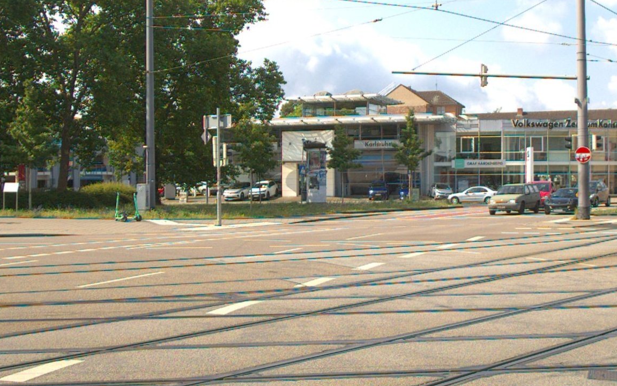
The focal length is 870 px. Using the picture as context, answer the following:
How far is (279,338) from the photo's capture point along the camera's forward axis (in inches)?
347

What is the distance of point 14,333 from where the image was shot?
9324mm

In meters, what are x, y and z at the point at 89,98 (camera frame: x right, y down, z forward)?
(-13.84, -5.68, 54.55)

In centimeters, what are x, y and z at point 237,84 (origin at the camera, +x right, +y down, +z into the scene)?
(-489, -712, 5960)

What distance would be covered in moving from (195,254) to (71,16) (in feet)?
117

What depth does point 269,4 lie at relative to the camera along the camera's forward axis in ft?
206

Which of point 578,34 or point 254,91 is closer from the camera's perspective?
point 578,34

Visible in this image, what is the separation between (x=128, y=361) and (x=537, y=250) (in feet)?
45.7

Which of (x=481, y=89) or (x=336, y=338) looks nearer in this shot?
(x=336, y=338)

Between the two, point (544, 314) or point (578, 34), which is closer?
point (544, 314)

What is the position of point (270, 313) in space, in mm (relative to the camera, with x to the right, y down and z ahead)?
(-464, 1400, 10616)

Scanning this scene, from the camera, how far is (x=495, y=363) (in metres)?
7.31

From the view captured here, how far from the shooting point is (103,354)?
26.2ft

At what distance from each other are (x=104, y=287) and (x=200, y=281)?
156 centimetres

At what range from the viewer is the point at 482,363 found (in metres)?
7.27

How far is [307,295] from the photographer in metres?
12.1

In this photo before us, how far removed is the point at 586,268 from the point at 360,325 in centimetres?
731

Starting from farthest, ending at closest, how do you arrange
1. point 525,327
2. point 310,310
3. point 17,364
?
point 310,310 > point 525,327 > point 17,364

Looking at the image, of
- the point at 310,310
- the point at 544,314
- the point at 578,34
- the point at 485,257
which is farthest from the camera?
the point at 578,34

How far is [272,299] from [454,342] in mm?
3954

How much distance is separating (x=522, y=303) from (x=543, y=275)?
3468 mm

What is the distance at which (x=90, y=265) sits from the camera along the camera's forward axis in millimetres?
17684

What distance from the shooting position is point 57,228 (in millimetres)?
34284
